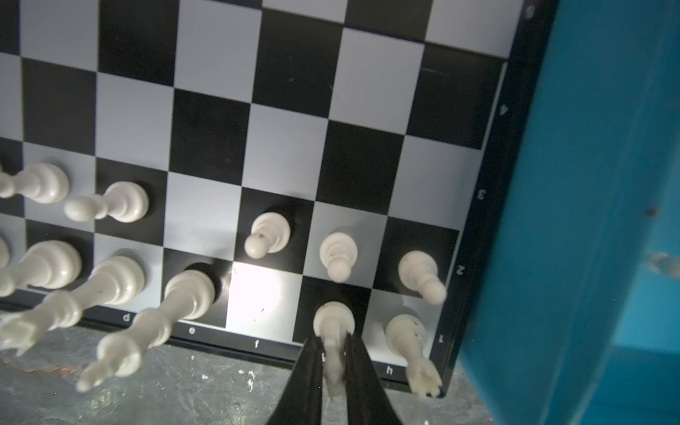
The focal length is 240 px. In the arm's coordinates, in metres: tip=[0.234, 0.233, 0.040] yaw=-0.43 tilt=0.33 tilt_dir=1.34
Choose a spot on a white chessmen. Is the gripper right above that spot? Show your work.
White chessmen: pixel (190, 289)
Spot straight below the gripper: (329, 347)
Gap right in the image: about -0.058 m
Gap up in the image: about 0.020 m
Image right, in the arm's axes = (cos(yaw), sin(yaw)) = (cos(-0.43), sin(-0.43)) = (0.909, -0.417)
Image up, in the arm's axes = (-sin(yaw), cos(yaw)) = (0.417, 0.909)
Move = gap right * image right + gap up * image up = -0.058 * (0.909, -0.417) + 0.020 * (0.417, 0.909) = (-0.044, 0.042) m
New position = tip + move = (0.234, 0.233) + (-0.044, 0.042) = (0.190, 0.275) m
Distance to move = sqrt((-0.044)^2 + 0.042^2) = 0.061 m
Lined up (within 0.02 m)? 0.061 >= 0.02, so no
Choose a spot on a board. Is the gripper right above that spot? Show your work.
Board: pixel (343, 114)
Spot straight below the gripper: (329, 347)
Gap right in the image: about 0.006 m
Gap up in the image: about 0.086 m
Image right, in the arm's axes = (cos(yaw), sin(yaw)) = (cos(-0.43), sin(-0.43)) = (0.909, -0.417)
Image up, in the arm's axes = (-sin(yaw), cos(yaw)) = (0.417, 0.909)
Move = gap right * image right + gap up * image up = 0.006 * (0.909, -0.417) + 0.086 * (0.417, 0.909) = (0.041, 0.076) m
New position = tip + move = (0.234, 0.233) + (0.041, 0.076) = (0.275, 0.309) m
Distance to move = sqrt(0.041^2 + 0.076^2) = 0.086 m
Lined up (within 0.02 m)? 0.086 >= 0.02, so no
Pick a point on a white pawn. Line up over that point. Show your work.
White pawn: pixel (124, 202)
Spot straight below the gripper: (329, 347)
Gap right in the image: about -0.082 m
Gap up in the image: about 0.054 m
Image right, in the arm's axes = (cos(yaw), sin(yaw)) = (cos(-0.43), sin(-0.43)) = (0.909, -0.417)
Image up, in the arm's axes = (-sin(yaw), cos(yaw)) = (0.417, 0.909)
Move = gap right * image right + gap up * image up = -0.082 * (0.909, -0.417) + 0.054 * (0.417, 0.909) = (-0.052, 0.083) m
New position = tip + move = (0.234, 0.233) + (-0.052, 0.083) = (0.182, 0.316) m
Distance to move = sqrt((-0.052)^2 + 0.083^2) = 0.098 m
Lined up already (within 0.02 m)? 0.098 >= 0.02, so no
